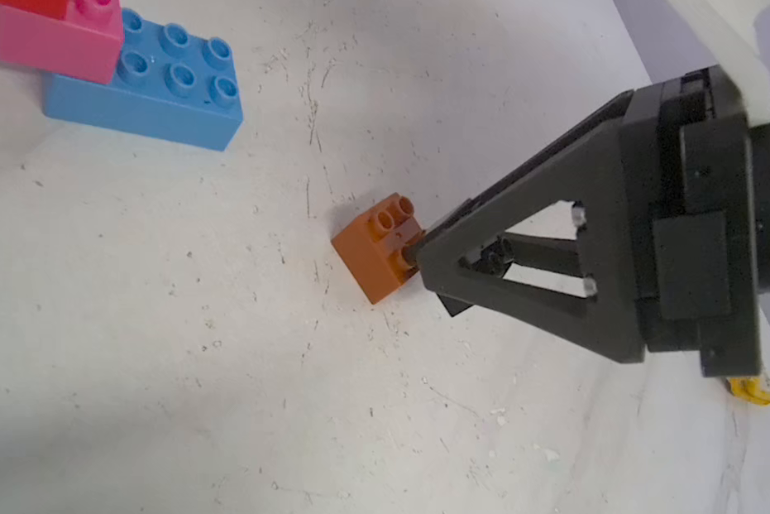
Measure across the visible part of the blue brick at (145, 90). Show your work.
Physical size ≈ 3.7 cm
Opposite edges: (137, 133), (158, 24)
Size in the image = sqrt((158 - 137)^2 + (133 - 24)^2) = 111 px
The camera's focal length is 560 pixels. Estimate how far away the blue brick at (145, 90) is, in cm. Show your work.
Distance from the camera = focal length * physical size / size in the image = 560 * 3.7 / 111 = 18.7 cm
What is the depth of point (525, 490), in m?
0.26
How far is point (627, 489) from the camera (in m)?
0.30
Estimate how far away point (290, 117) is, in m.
0.25
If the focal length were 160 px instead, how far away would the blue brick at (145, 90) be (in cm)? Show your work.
Distance from the camera = focal length * physical size / size in the image = 160 * 3.7 / 111 = 5.3 cm
